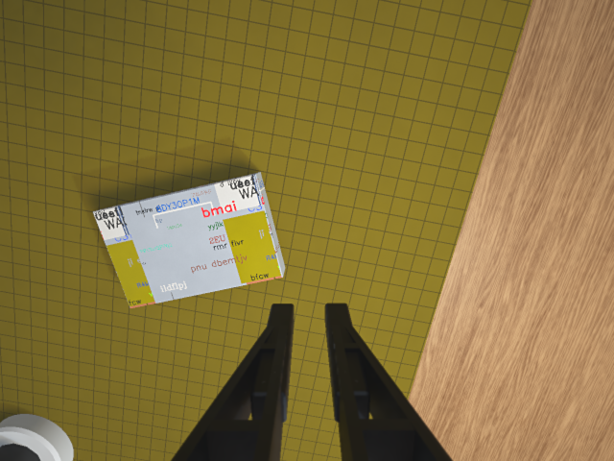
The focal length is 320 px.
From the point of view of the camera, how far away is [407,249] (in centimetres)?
29.9

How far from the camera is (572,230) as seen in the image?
103.5 cm

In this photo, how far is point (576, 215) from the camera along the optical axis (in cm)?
102.3

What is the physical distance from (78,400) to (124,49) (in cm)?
35.5

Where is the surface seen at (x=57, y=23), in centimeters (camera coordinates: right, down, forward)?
(-20.1, -16.6, 26.1)

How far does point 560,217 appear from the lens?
40.39 inches

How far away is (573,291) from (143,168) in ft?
4.366

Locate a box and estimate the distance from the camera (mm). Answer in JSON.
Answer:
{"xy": [193, 241], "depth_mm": 277}

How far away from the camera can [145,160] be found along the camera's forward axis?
0.938 ft

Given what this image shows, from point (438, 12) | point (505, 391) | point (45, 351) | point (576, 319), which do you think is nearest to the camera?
point (438, 12)

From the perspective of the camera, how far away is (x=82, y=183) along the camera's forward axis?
0.292 meters

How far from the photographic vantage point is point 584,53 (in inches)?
35.94

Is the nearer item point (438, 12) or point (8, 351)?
point (438, 12)

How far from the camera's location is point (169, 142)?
0.924ft

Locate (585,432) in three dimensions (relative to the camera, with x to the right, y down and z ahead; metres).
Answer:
(1.046, 0.758, 1.218)

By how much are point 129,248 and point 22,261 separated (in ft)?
0.410

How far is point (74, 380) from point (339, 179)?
1.137 feet
